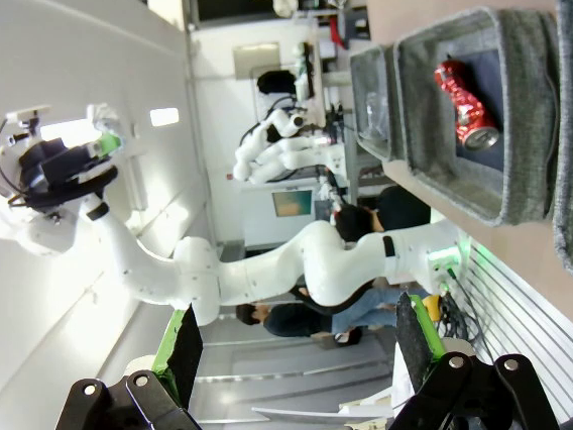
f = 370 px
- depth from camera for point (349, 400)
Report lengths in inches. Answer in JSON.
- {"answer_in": 131}
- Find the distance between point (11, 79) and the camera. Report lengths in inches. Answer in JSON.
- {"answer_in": 64}
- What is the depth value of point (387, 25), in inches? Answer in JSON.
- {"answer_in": 30}
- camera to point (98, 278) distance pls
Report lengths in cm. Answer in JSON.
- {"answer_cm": 247}
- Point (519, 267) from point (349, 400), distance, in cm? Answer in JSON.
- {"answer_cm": 345}
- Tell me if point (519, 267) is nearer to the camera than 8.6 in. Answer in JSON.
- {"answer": false}
